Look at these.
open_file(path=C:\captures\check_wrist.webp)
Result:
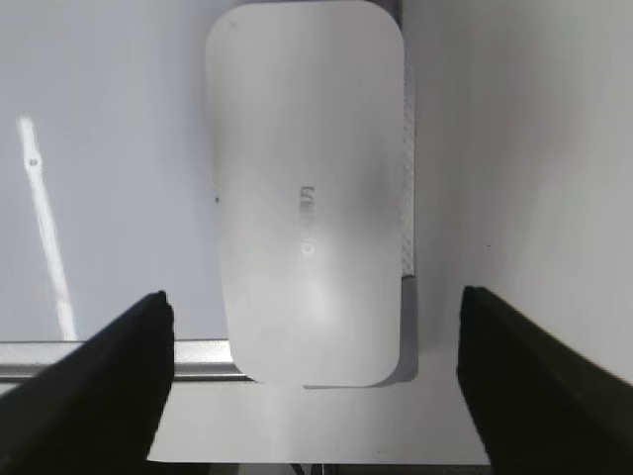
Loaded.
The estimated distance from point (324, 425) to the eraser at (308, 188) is 12.4 cm.
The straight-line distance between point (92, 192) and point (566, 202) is 18.8 cm.
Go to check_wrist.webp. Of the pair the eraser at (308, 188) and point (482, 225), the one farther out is point (482, 225).
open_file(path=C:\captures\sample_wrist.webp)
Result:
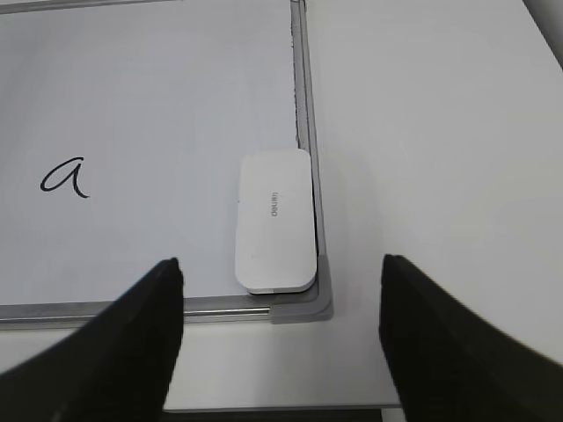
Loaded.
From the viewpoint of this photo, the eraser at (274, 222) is 35.1 cm away.
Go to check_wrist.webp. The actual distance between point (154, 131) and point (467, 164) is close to 12.2 cm.
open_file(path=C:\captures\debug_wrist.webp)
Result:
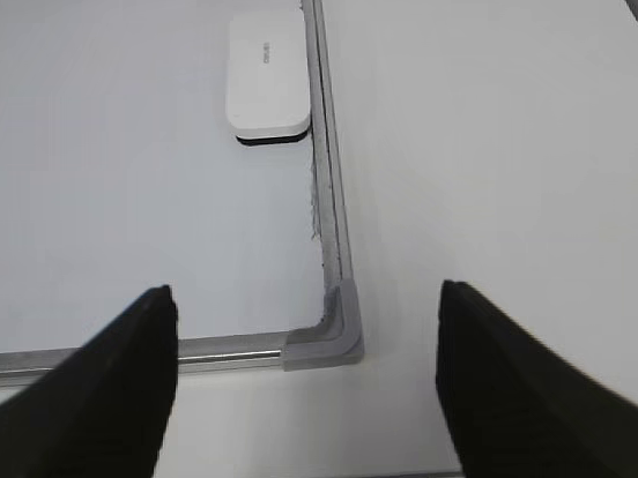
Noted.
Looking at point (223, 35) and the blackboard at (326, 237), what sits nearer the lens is the blackboard at (326, 237).
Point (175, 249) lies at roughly 38.4 cm from the camera.
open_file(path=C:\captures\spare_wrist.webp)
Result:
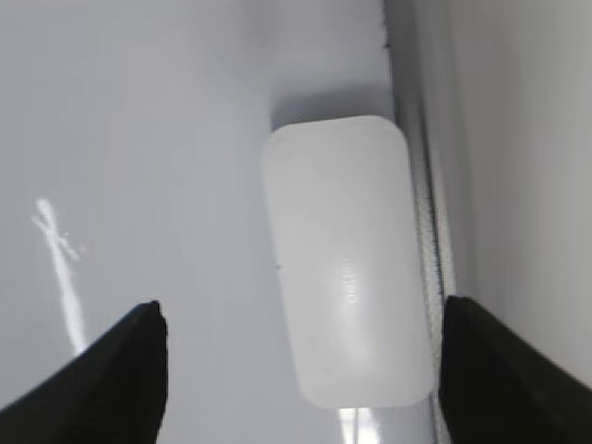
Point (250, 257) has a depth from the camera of 27.4 cm.
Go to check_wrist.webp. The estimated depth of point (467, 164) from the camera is 19.1 cm.
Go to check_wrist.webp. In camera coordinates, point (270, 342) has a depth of 17.6 cm.
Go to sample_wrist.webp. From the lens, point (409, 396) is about 10.1 cm away.
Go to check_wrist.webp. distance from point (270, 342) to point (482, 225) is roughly 9.6 cm
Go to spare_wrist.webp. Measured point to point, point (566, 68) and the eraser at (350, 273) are 12.8 cm apart.
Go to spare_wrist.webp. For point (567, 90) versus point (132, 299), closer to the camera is point (567, 90).
